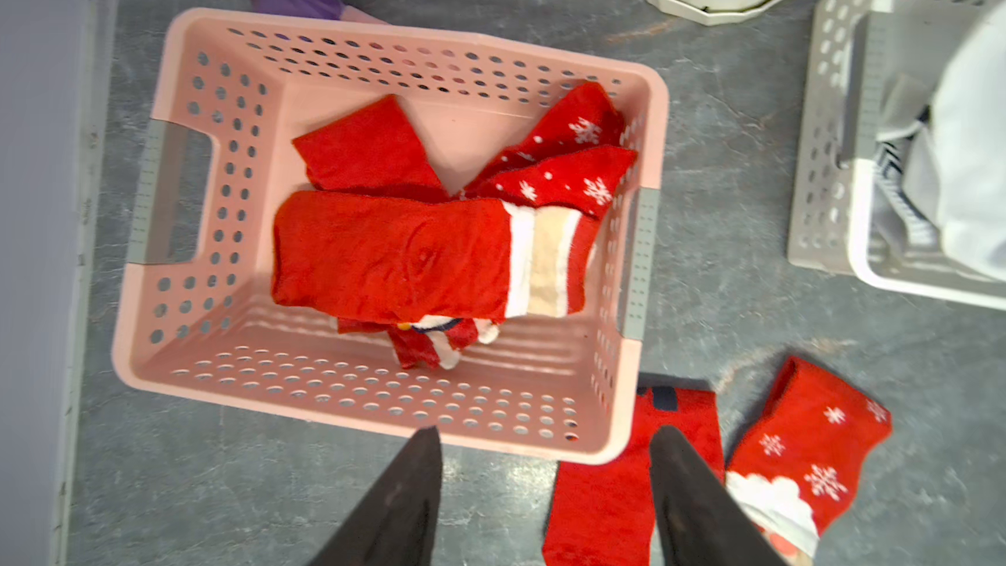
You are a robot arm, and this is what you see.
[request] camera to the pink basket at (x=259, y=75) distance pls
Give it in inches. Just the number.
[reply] 11.3
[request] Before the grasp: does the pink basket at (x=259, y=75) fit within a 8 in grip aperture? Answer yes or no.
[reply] no
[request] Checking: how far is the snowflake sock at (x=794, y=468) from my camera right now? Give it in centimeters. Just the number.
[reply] 28.3
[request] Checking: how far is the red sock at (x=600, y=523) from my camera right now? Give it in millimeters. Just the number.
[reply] 290
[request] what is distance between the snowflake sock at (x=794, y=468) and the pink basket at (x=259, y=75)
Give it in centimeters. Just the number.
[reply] 47.4
